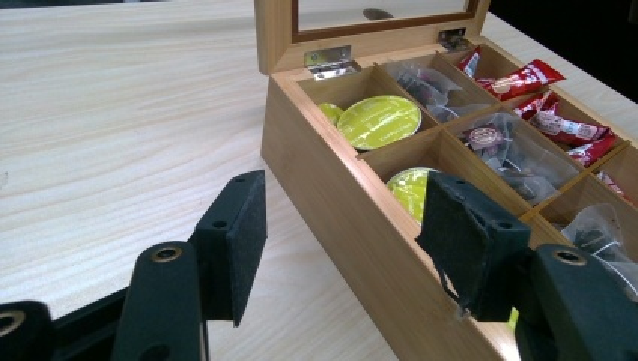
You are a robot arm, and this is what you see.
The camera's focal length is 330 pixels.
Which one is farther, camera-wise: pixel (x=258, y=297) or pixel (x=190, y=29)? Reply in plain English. Pixel (x=190, y=29), by depth.
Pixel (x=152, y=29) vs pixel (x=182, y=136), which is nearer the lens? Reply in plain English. It looks like pixel (x=182, y=136) is nearer.
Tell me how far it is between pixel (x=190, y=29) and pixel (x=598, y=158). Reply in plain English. About 38.7 centimetres.
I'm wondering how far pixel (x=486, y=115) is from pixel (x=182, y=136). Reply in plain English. The distance is about 22.5 centimetres.
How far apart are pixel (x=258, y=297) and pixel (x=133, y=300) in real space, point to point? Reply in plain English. Roughly 14.3 centimetres.
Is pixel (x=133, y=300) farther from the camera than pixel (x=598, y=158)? No.
